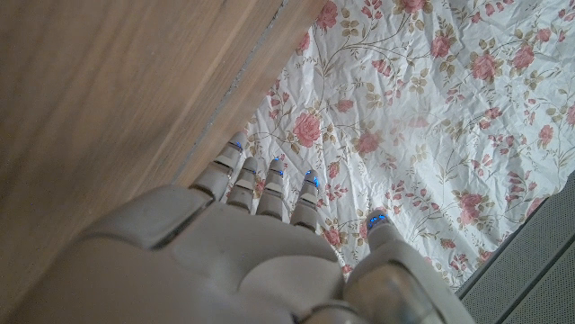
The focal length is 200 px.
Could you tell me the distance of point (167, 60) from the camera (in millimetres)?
143

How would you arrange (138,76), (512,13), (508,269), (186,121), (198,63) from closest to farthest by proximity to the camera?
(138,76), (198,63), (186,121), (512,13), (508,269)

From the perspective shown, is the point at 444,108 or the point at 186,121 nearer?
the point at 186,121

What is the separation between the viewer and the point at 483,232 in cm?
61.2

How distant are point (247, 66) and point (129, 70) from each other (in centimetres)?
18.8

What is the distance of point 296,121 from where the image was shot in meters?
0.548

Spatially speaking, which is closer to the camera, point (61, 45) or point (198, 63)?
point (61, 45)

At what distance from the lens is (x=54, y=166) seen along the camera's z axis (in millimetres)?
115

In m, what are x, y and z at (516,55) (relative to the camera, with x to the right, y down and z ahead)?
(0.564, -0.263, 0.505)

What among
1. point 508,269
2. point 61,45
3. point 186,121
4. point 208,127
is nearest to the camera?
point 61,45

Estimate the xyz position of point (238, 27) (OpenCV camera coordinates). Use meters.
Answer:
(-0.053, -0.131, 0.201)

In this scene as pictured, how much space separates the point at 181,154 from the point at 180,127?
6.0cm

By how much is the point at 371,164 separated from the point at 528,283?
46.03 inches

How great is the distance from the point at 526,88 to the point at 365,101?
41.3 cm

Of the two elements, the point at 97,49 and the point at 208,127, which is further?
the point at 208,127

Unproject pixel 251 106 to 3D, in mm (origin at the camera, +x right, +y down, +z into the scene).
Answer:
(-90, -131, 455)

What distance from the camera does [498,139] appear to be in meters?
0.542

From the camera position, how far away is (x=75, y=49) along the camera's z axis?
9.0cm

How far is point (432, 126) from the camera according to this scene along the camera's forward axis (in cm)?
55.1

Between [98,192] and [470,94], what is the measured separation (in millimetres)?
747

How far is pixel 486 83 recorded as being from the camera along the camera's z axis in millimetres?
514

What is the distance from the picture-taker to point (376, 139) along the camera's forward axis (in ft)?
1.827

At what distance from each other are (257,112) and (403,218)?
514 millimetres
